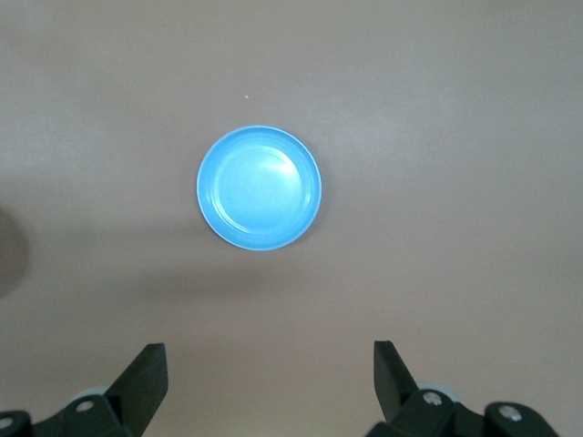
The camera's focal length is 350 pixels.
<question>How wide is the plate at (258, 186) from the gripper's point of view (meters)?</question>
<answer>0.201 m wide.</answer>
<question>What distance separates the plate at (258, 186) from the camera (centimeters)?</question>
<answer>Looks like 57.6 cm.</answer>
